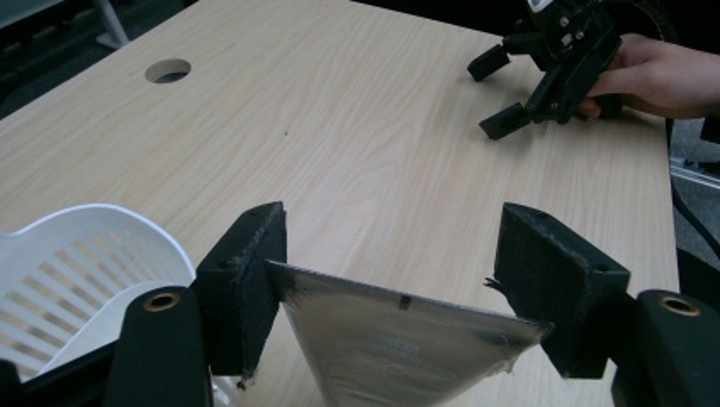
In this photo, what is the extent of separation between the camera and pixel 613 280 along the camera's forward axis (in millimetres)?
65

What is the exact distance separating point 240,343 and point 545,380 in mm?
225

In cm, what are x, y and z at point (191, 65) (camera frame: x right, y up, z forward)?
(-19.6, 16.1, 42.4)

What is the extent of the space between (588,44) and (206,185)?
1.108ft

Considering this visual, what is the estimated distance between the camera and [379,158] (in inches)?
13.35

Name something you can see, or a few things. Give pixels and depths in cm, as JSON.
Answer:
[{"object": "silvery pouch", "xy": [399, 333], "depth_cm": 7.4}]

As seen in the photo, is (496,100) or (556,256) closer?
(556,256)

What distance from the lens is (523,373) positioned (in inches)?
9.02

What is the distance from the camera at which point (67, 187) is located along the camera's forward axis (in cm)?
31.0

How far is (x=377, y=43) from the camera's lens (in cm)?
46.1

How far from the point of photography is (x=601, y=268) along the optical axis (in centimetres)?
6.7

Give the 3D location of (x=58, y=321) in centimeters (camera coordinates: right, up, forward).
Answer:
(-16.1, -6.3, 19.5)

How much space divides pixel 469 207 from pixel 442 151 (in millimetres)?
67

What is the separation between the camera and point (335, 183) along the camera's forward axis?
319 millimetres

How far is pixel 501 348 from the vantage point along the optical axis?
6.9 centimetres

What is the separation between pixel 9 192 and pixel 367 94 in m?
0.333

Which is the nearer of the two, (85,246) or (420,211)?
(85,246)

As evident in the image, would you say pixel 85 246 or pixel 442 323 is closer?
pixel 442 323
